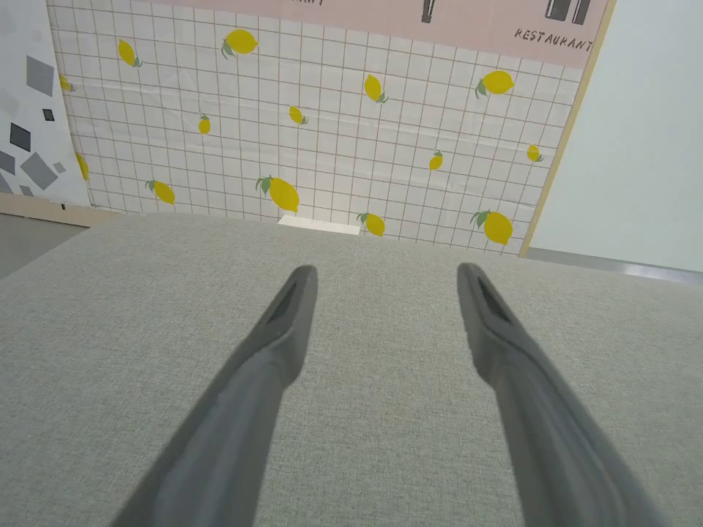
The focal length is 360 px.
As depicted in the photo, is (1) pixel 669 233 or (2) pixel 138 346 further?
(1) pixel 669 233

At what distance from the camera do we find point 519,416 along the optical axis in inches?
3.06

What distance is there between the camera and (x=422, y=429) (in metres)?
0.236

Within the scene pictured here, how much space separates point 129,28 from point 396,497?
1.065 metres

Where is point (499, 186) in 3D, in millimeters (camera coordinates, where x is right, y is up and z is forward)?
(381, 200, 907)

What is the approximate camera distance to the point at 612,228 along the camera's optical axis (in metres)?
1.090

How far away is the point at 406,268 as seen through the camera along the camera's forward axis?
411 mm

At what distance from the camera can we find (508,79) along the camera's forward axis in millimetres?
785

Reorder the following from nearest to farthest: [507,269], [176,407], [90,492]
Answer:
[90,492] → [176,407] → [507,269]

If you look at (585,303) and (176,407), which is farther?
(585,303)

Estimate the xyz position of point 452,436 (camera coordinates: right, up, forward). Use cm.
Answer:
(6.5, -11.2, 23.2)

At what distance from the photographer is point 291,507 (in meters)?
0.196

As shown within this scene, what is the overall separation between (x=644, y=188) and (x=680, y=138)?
161 millimetres

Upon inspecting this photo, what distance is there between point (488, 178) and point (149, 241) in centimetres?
77.5

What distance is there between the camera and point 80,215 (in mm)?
1107

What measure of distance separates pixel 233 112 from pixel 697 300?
0.968m

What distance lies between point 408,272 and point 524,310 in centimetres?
12.6

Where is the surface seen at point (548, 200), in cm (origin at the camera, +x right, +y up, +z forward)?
(60.8, 19.4, 107.2)

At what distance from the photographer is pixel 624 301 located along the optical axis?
39.4cm

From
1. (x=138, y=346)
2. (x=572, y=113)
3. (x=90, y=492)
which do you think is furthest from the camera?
(x=572, y=113)

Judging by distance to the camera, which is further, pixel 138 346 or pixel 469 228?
pixel 469 228

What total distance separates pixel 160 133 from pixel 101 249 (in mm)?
661

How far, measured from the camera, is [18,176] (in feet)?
3.475
